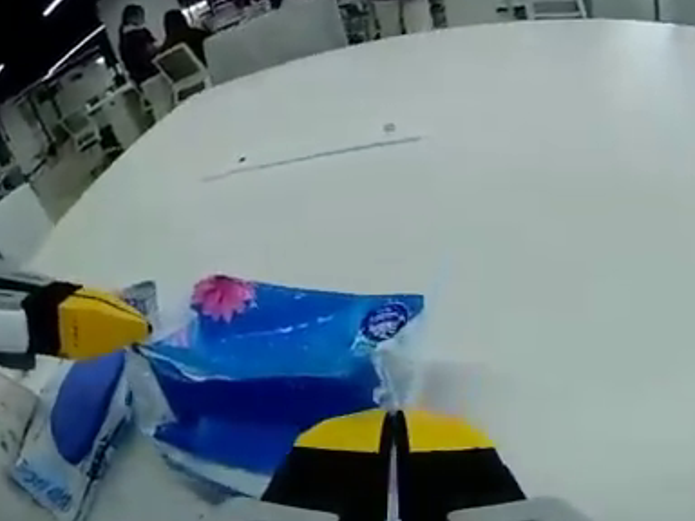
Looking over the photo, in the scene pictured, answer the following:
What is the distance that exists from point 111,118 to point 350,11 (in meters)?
2.92

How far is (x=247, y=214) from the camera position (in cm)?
37.2

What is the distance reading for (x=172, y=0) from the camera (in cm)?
383.3

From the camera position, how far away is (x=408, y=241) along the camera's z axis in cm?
27.2

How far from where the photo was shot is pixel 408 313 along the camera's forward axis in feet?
0.52

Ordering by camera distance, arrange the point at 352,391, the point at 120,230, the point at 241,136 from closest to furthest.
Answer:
the point at 352,391 → the point at 120,230 → the point at 241,136

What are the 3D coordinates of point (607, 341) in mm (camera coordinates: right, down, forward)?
(137, 45, 166)

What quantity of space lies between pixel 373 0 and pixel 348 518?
8.992ft

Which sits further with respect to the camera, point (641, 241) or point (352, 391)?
point (641, 241)

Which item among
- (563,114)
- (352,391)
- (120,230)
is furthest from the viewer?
(120,230)

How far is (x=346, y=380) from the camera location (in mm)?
131

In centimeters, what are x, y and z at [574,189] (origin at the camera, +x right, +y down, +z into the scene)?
(17.6, -5.5, 25.6)

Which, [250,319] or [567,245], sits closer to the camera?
[250,319]

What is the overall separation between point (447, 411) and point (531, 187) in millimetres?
193

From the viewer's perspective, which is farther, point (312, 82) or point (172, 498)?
point (312, 82)

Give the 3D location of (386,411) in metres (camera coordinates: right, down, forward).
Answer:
(0.011, 0.045, 0.107)

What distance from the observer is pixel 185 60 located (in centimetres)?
247.6

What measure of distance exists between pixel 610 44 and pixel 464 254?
60.8 cm

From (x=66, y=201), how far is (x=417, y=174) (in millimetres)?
4574

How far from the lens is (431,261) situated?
0.25m

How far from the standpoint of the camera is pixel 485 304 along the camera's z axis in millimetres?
212

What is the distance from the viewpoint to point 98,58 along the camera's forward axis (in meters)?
3.85

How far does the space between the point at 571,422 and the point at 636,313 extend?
7.8cm
